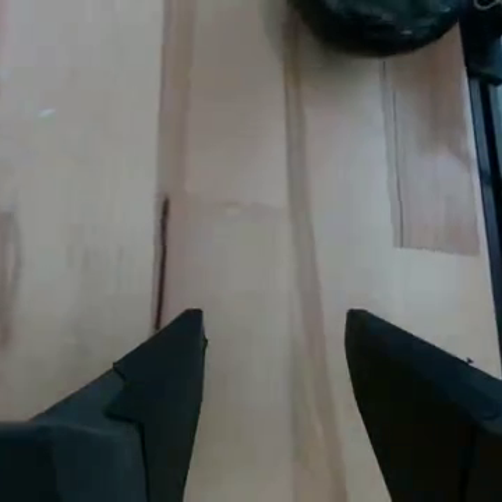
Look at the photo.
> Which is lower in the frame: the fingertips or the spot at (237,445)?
the spot at (237,445)
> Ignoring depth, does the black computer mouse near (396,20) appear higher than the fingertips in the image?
yes
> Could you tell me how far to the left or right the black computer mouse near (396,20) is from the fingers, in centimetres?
4.4 cm right
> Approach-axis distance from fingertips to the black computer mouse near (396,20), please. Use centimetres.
7.7 cm
